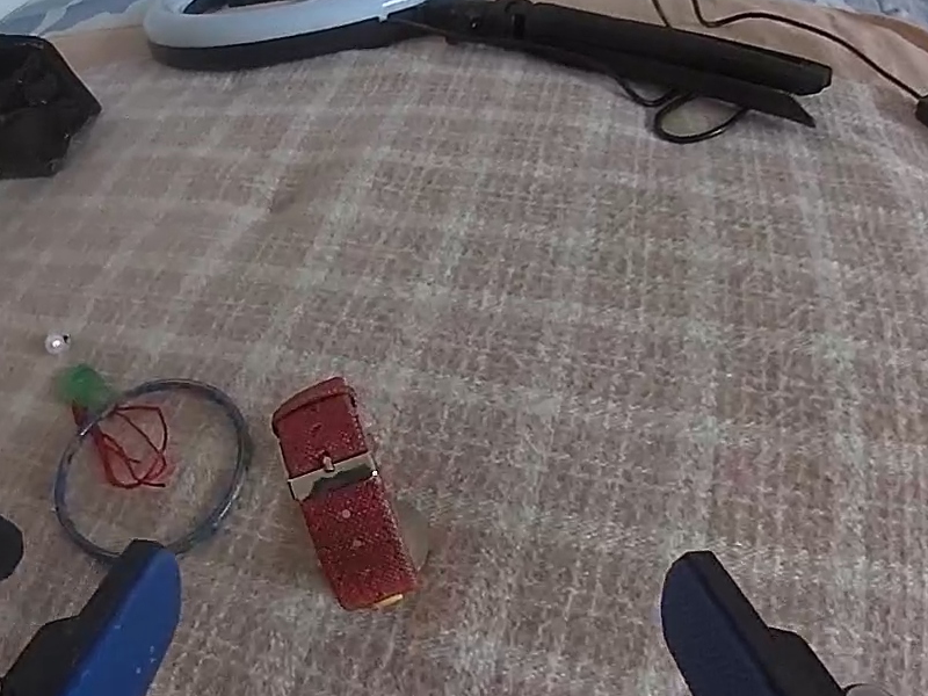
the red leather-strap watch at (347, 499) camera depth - 6.0 in.
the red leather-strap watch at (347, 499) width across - 0.8 in.
